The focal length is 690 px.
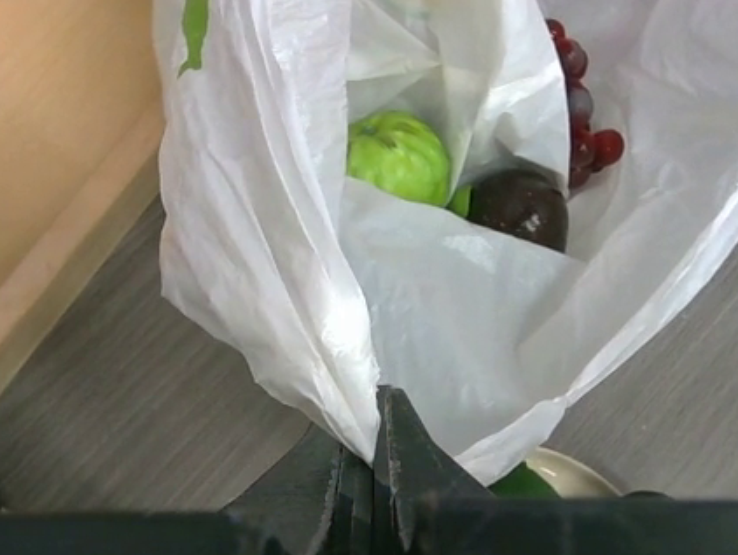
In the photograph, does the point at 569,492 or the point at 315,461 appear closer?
the point at 315,461

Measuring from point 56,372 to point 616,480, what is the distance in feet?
1.065

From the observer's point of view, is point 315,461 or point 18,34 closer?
point 315,461

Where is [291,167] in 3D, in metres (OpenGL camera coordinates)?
(-0.014, 0.020, -0.125)

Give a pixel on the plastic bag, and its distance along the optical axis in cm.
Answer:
[261,191], 12.6 cm

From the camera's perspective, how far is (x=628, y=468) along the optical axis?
1.338 ft

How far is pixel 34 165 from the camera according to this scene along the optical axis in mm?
366

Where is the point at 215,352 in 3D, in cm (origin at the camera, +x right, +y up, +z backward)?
(-8.3, -4.1, -37.4)

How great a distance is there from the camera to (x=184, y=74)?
0.136 meters

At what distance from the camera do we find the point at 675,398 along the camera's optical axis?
420 millimetres

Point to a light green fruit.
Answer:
(396, 156)

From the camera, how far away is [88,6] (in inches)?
15.11

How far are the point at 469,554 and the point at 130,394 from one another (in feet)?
1.176

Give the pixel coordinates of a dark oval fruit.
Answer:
(518,205)

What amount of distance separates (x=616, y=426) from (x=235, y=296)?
0.345m

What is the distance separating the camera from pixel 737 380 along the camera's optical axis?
0.430 m

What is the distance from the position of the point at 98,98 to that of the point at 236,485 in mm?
221

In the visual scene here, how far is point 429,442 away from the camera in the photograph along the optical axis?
0.106m

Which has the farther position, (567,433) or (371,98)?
(567,433)

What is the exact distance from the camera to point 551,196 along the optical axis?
0.347 meters
